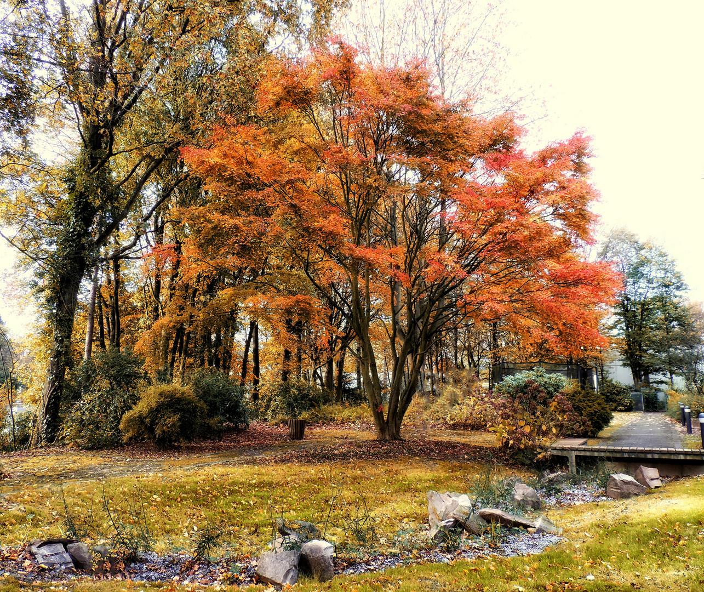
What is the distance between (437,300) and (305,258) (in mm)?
3599

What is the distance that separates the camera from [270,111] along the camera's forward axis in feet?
37.9

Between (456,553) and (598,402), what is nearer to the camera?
(456,553)

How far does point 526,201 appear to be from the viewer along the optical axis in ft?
27.8

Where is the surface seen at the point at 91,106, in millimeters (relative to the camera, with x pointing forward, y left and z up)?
(9086, 5566, 4052)

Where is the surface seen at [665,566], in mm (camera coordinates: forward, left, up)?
(3643, -2686, -2314)

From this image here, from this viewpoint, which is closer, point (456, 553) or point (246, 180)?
point (456, 553)

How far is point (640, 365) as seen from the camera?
2409cm

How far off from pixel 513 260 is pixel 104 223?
1043 centimetres

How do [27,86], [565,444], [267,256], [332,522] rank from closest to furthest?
[332,522] < [27,86] < [565,444] < [267,256]

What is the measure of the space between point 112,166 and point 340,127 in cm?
1048

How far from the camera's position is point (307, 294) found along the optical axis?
16.6m

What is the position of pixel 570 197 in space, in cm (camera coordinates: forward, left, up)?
(824, -422, 190)

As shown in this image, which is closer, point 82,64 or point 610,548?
point 610,548

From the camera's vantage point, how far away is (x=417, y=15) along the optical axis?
40.4ft

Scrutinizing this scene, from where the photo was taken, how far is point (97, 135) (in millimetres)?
11727

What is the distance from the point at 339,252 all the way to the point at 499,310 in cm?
353

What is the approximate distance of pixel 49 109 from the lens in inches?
324

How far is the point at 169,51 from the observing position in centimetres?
927

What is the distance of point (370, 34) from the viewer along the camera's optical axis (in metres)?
12.3

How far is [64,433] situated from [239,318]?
827 centimetres

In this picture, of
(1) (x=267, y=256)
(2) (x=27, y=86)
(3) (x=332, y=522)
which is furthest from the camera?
(1) (x=267, y=256)

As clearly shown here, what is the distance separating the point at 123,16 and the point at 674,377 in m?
32.2
